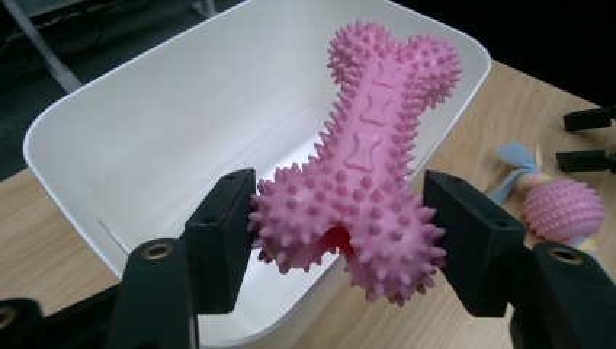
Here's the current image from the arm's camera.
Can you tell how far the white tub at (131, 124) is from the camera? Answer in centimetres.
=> 22.0 cm
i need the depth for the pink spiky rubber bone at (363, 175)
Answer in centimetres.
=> 8.6 cm
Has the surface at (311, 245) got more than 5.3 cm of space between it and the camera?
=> yes
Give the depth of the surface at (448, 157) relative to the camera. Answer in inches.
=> 13.8 in
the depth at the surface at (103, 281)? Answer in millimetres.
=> 265 mm
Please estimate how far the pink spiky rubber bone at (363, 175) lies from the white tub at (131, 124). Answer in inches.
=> 7.7 in
